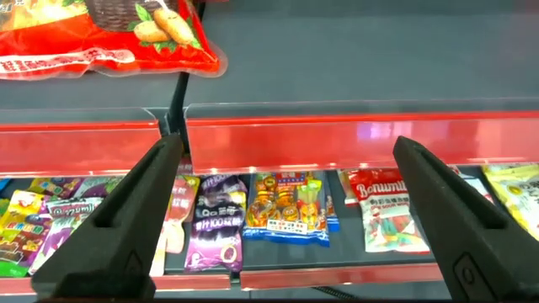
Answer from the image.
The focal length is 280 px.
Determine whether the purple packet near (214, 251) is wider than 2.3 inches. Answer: yes
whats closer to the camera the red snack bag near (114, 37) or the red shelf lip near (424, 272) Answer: red snack bag
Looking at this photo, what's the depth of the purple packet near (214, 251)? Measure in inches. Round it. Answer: 19
